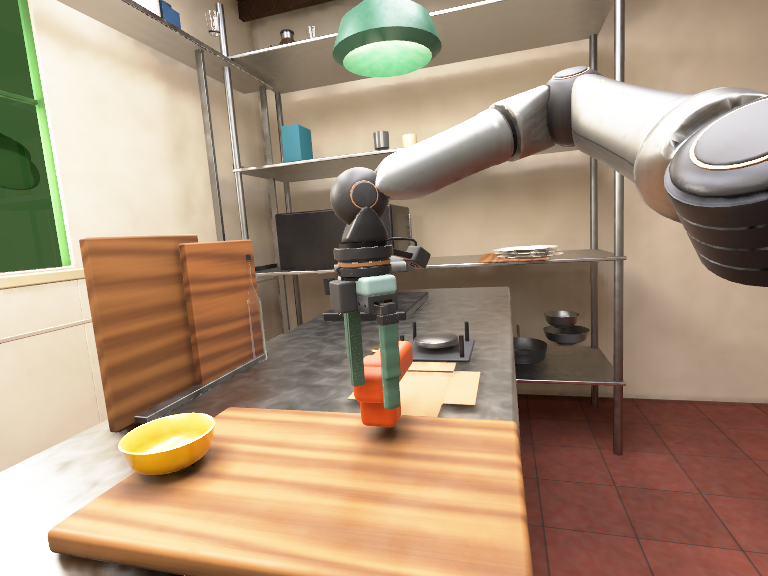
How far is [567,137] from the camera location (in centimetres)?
50.3

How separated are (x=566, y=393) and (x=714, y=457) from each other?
94.1cm

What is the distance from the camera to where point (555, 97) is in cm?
48.6

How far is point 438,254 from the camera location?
10.100ft

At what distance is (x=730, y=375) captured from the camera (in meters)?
2.678

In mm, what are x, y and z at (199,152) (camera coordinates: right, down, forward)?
(-1158, -851, 2637)

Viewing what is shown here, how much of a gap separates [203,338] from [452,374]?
1.893 ft

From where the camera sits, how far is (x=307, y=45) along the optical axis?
92.60 inches

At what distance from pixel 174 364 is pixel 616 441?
2.188 meters

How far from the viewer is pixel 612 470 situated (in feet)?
6.771

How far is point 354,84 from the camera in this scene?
3068 mm

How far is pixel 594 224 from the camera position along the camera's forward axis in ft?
8.544

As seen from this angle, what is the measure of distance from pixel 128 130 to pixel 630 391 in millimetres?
3412

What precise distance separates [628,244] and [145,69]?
304.2cm

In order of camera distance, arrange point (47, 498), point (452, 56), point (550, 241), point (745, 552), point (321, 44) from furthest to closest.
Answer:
point (550, 241) → point (452, 56) → point (321, 44) → point (745, 552) → point (47, 498)

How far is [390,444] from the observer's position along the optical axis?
1.984 ft

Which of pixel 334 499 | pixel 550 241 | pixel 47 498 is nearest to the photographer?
pixel 334 499

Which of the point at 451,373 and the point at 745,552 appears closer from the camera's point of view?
the point at 451,373

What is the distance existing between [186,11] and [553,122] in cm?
291.2

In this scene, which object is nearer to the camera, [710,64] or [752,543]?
[752,543]

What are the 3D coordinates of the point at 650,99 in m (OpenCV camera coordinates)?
(0.225, -0.159, 0.355)

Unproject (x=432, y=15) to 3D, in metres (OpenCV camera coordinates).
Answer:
(0.245, -1.377, 2.123)

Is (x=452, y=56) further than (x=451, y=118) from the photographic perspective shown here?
No
